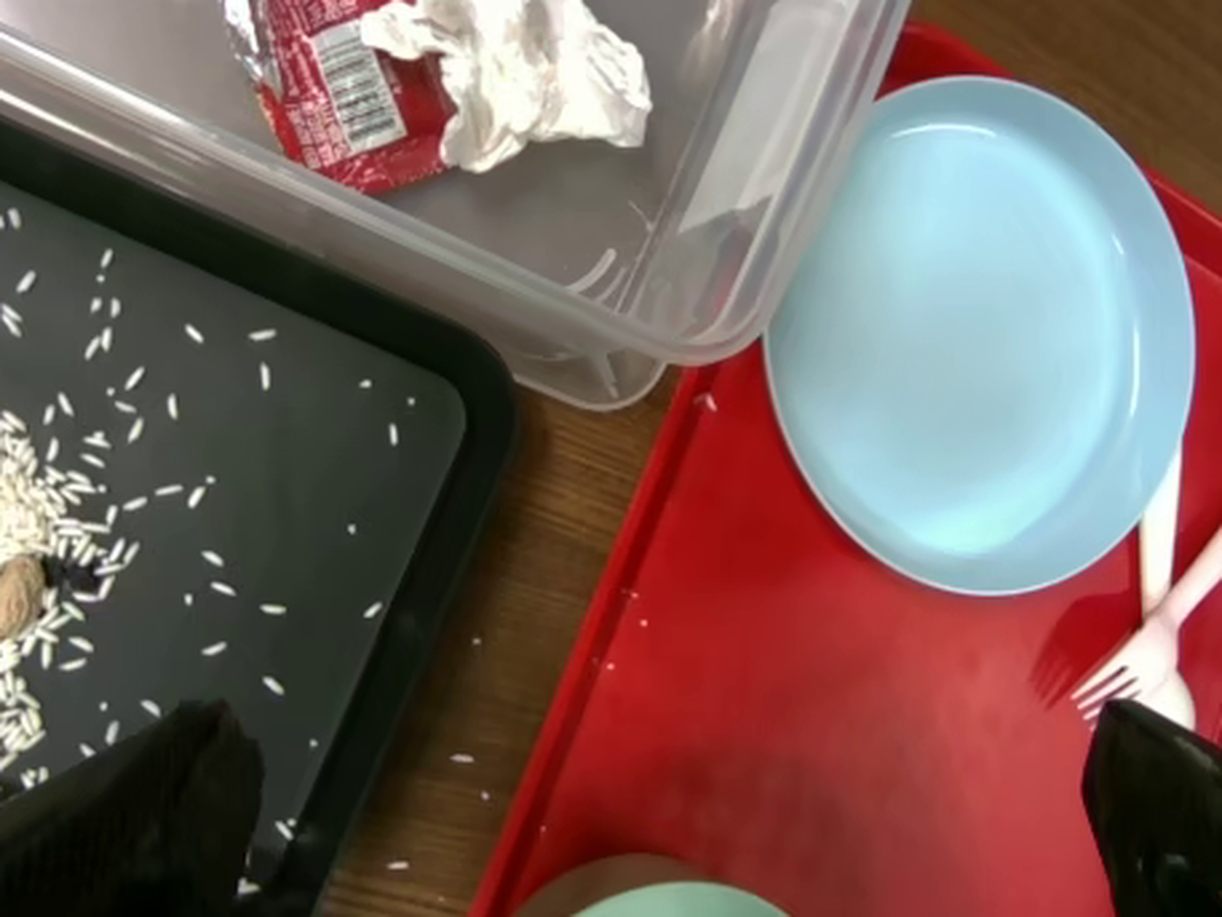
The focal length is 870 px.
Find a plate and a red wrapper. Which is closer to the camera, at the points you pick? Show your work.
Plate: pixel (982, 327), depth ≈ 32.7 cm
Red wrapper: pixel (359, 113), depth ≈ 24.4 cm
Depths: 24.4 < 32.7
Closer to the camera: red wrapper
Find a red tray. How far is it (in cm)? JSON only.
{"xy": [816, 733], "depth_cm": 30.6}
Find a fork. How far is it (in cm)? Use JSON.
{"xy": [1137, 667], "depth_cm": 32.8}
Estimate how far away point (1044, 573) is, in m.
0.317
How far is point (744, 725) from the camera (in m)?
0.297
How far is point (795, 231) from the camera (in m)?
0.191
